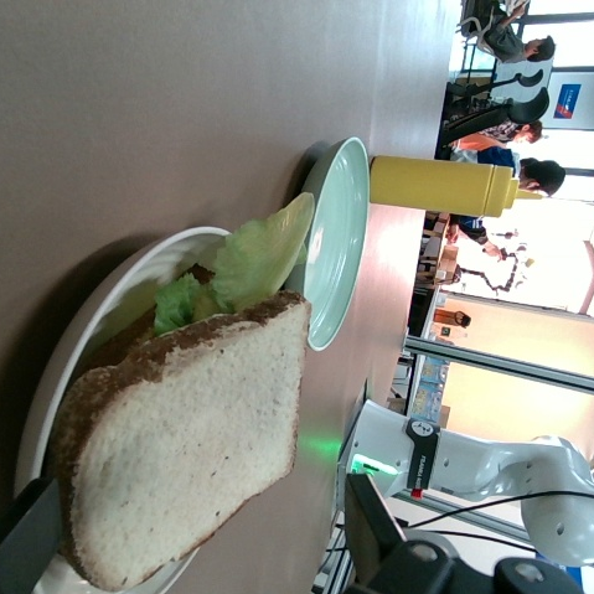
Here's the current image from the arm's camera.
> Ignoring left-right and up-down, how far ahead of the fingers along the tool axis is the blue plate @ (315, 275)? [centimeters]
32.4 centimeters.
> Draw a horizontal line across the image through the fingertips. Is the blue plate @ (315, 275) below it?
No.
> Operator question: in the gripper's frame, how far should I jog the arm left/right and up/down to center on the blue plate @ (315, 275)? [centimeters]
8.9 centimeters right, 6.1 centimeters up.
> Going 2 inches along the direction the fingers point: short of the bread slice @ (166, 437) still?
No.
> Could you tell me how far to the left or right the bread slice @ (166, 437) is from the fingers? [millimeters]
17 millimeters left.
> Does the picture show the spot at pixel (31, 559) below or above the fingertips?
Below.
